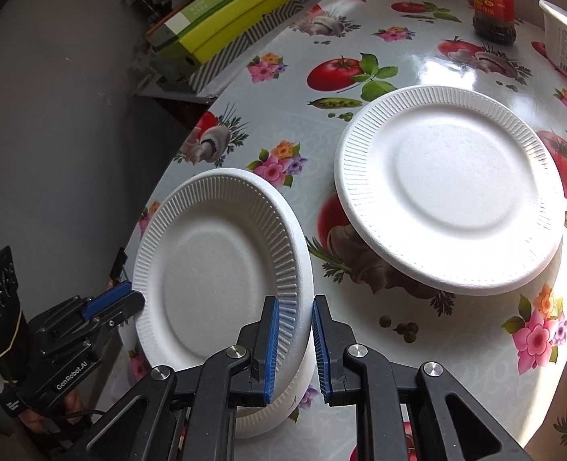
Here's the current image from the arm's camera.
More than 90 mm between the camera and the surface at [129, 357]? Yes or no?
=> Yes.
More than 250 mm between the camera and the surface at [304, 306]? Yes or no?
=> No.
More than 83 mm between the camera and the surface at [201, 228]? Yes or no?
=> Yes.
More than 90 mm between the camera and the surface at [414, 104]? Yes or no?
=> Yes.
More than 190 mm between the camera and the surface at [450, 354]? Yes or no?
=> No.
More than 70 mm between the camera and the surface at [450, 300]? Yes or no?
=> Yes.
how far between the surface at [129, 357] and the surface at [304, 306]
No need to be exact.
=> Around 250 mm.
Give me the range from the camera to the surface at [359, 336]. No need to be exact.
=> The camera is 136 mm from the surface at [359, 336].
